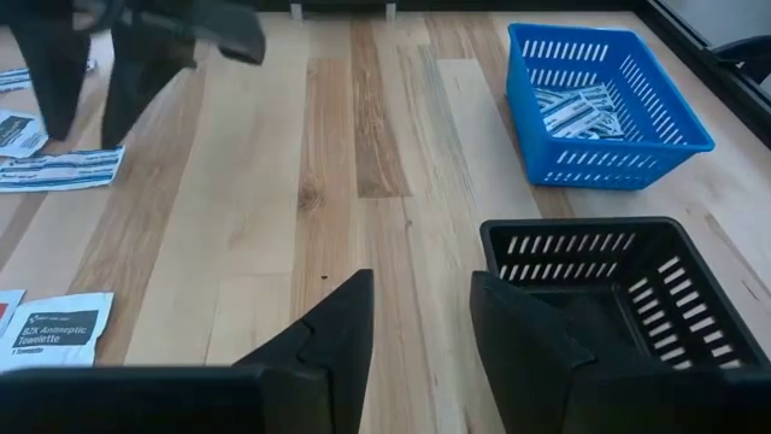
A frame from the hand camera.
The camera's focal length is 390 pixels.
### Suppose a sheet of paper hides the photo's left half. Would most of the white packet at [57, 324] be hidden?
yes

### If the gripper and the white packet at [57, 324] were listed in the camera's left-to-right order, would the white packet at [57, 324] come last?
no

